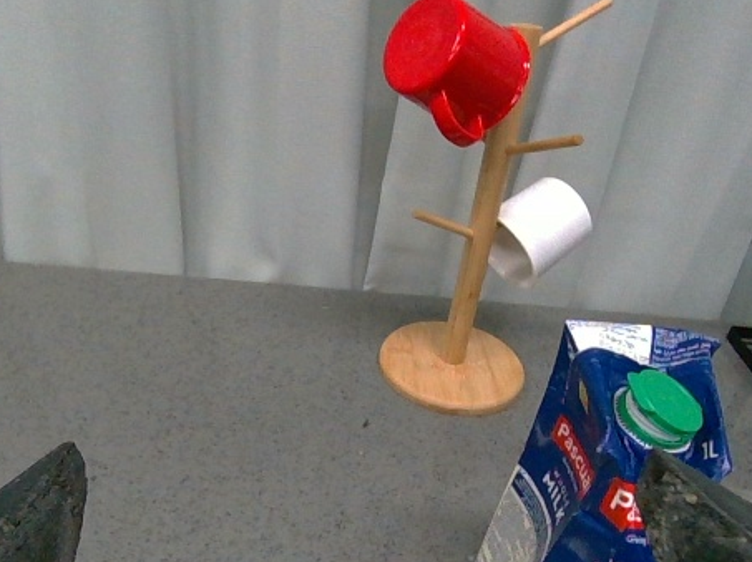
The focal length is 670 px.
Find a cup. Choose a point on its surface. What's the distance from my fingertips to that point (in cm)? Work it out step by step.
Where the fingertips would meet: pixel (361, 468), depth ~ 10.2 cm
Cup: pixel (463, 65), depth ~ 40.0 cm
Ahead = object depth - fingertip depth = 40.0 - 10.2 = 29.8 cm
Right of the fingertips ~ 9.3 cm
Down from the fingertips ~ -19.0 cm
Total distance = sqrt(ahead**2 + right**2 + down**2) = sqrt(29.8**2 + 9.3**2 + (-19.0)**2) = 36.5 cm
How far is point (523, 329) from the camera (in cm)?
67.2
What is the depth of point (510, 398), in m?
0.562
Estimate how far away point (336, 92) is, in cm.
60.6
